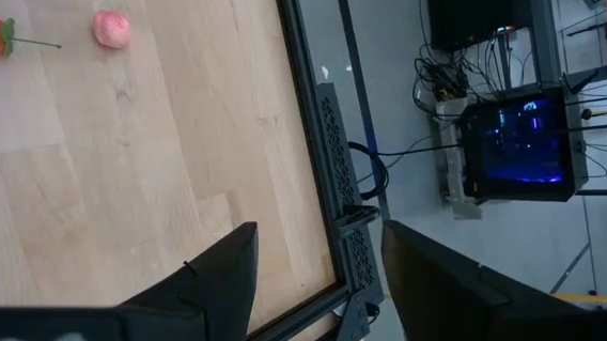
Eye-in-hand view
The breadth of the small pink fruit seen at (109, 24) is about 30 millimeters.
